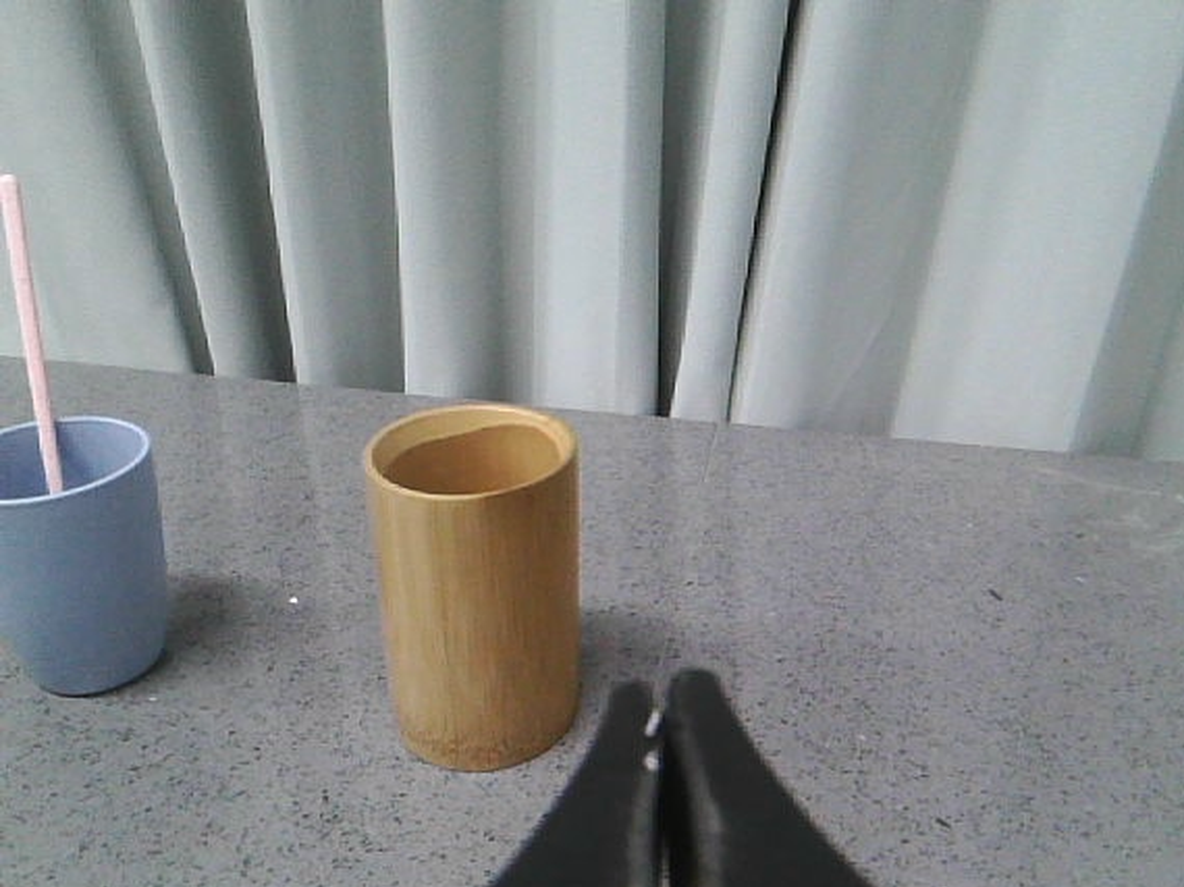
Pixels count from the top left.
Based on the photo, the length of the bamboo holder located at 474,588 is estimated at 0.149 metres.
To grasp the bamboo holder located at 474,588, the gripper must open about 0.075 metres.
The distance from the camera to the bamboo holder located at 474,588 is 0.370 metres.
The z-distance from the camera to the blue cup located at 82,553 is 0.408 metres.
